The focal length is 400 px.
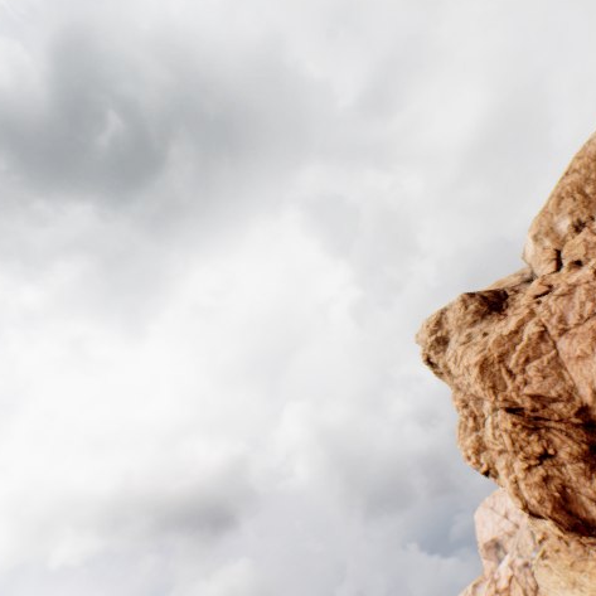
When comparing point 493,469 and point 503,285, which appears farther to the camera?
point 503,285

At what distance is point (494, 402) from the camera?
26.1 metres

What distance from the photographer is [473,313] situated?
126ft

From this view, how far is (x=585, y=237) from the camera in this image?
1225 inches

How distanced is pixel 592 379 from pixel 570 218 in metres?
16.2

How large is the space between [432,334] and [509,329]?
1457 centimetres

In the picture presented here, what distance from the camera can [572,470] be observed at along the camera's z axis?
23.8 metres

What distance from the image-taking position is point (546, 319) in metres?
25.3

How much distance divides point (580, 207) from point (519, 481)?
20808mm

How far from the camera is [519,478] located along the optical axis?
86.3ft

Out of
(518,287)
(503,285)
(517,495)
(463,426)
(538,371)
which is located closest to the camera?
(538,371)

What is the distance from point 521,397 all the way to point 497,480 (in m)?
8.55

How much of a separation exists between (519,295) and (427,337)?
8.89 meters

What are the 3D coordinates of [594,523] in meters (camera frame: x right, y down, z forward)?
(16.35, 12.15, 24.00)

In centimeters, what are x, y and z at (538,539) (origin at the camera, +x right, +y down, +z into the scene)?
(3991, 3906, 7143)

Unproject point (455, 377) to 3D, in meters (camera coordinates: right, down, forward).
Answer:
(13.45, 6.41, 35.01)

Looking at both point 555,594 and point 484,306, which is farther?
point 555,594

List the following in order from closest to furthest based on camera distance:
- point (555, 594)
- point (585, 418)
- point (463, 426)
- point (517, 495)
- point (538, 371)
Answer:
point (585, 418) < point (538, 371) < point (517, 495) < point (463, 426) < point (555, 594)

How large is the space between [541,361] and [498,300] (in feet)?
47.5

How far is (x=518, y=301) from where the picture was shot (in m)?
37.0

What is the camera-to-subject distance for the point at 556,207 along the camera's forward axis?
33400 mm

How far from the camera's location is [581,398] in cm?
2268

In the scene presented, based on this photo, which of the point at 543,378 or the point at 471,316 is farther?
the point at 471,316
